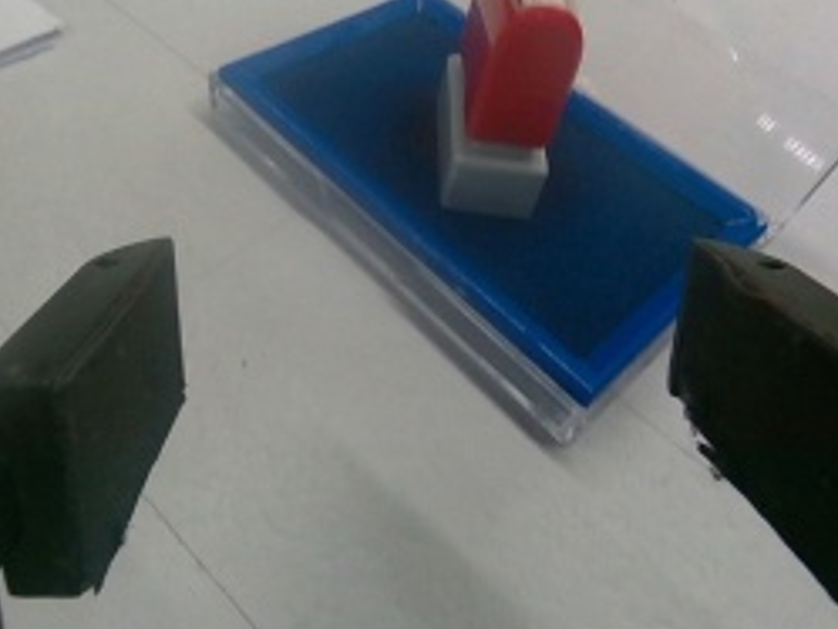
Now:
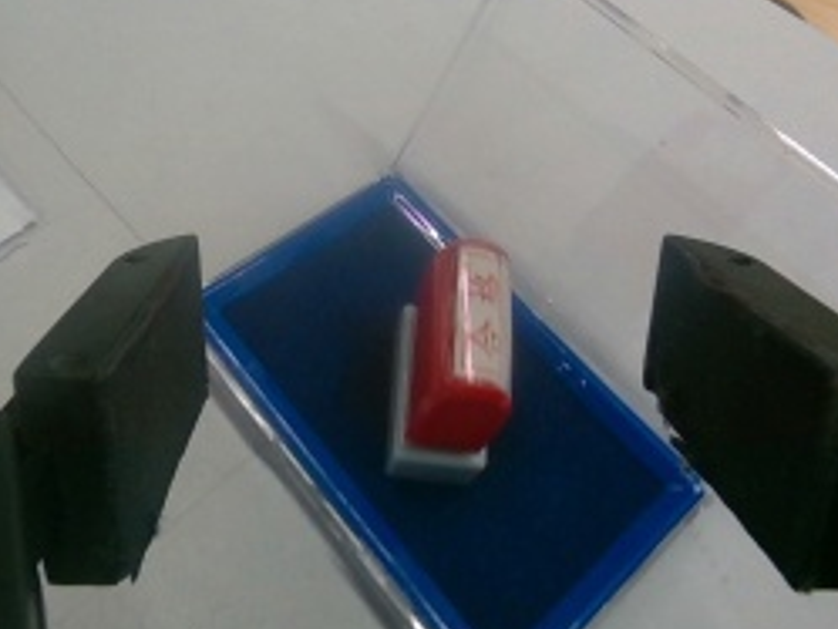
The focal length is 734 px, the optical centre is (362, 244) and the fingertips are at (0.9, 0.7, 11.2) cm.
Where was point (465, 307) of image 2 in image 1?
out of view
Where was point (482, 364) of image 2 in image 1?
out of view
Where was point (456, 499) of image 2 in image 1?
[516, 228]
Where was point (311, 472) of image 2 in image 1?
[366, 206]
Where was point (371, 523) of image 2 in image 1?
[433, 242]
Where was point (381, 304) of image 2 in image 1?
[421, 79]
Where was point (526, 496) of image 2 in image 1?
[586, 230]
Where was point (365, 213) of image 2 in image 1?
[394, 17]
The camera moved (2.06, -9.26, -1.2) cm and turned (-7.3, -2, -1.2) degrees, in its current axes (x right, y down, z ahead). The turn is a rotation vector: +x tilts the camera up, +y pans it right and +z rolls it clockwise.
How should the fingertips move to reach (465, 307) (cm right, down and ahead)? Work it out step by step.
Same point in image 1: out of view, so can't triangulate
Depth by eye: about 16.2 cm
Right of the camera = (x - centre x) * depth / focal length = (465 - 362) * 16.2 / 734 = 2.3 cm
Down from the camera = (y - centre y) * depth / focal length = (307 - 244) * 16.2 / 734 = 1.4 cm
From the fingertips = (right, down, depth) - fingertips = (2.3, 1.4, 16.2) - (0.9, 0.7, 11.2) = (1.4, 0.7, 5.0) cm
Between the fingers? no
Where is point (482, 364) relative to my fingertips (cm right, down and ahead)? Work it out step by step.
Same point in image 1: out of view, so can't triangulate
Depth by eye: about 15.5 cm
Right of the camera = (x - centre x) * depth / focal length = (482 - 362) * 15.5 / 734 = 2.5 cm
Down from the camera = (y - centre y) * depth / focal length = (364 - 244) * 15.5 / 734 = 2.5 cm
From the fingertips = (right, down, depth) - fingertips = (2.5, 2.5, 15.5) - (0.9, 0.7, 11.2) = (1.6, 1.8, 4.3) cm
Between the fingers? no
